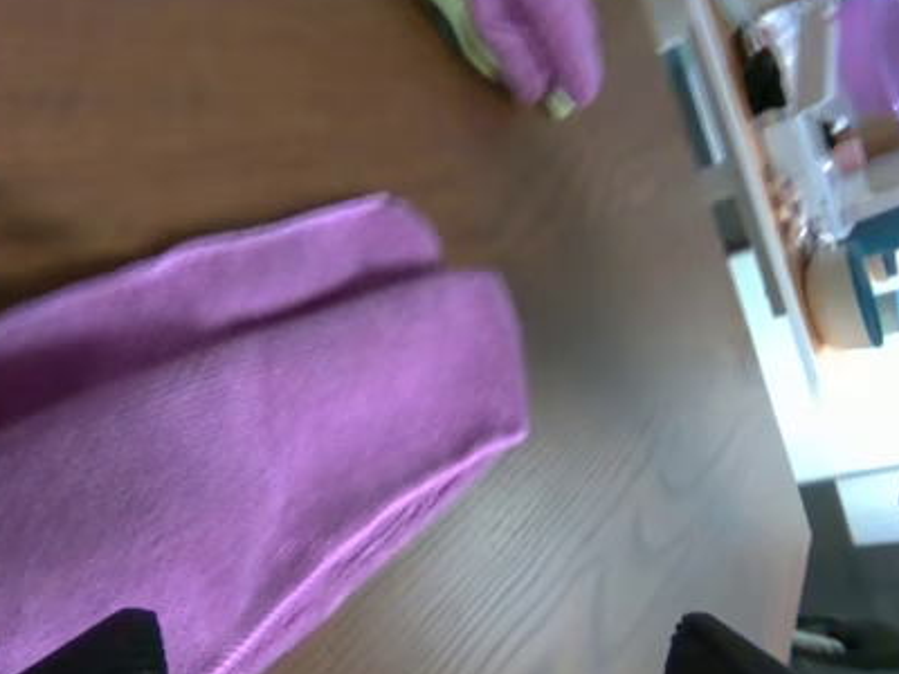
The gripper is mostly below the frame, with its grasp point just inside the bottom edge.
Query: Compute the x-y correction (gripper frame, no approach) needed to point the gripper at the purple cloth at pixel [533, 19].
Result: right by 6.8 cm; up by 8.0 cm
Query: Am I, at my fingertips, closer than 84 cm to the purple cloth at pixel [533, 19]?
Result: yes
